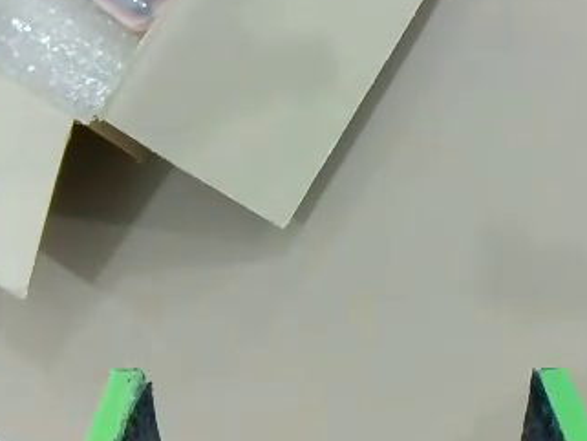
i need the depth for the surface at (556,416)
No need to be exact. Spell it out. one hundred nineteen millimetres
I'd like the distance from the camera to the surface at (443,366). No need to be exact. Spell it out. three hundred ninety-three millimetres
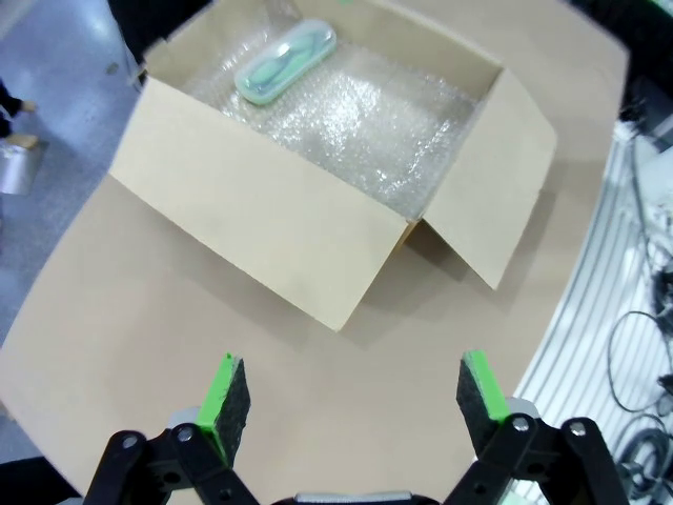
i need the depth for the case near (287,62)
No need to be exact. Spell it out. four hundred sixty-one millimetres
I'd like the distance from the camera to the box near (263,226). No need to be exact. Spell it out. three hundred sixty-four millimetres
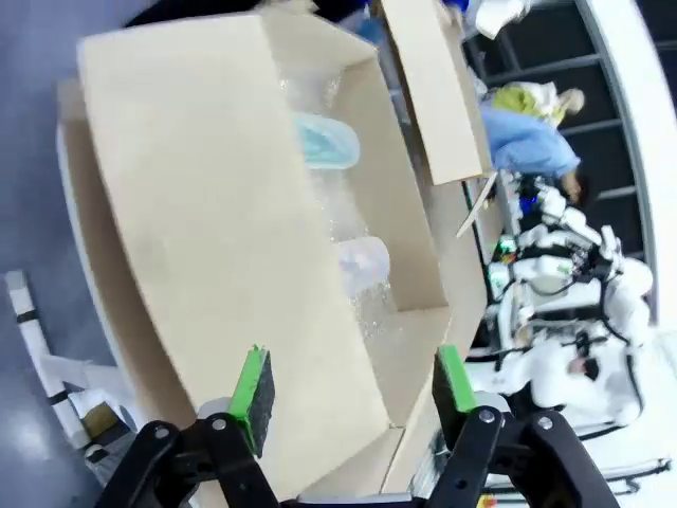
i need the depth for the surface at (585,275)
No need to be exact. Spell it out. eight hundred eighty-nine millimetres
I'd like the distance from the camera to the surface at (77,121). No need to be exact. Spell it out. two hundred ten millimetres
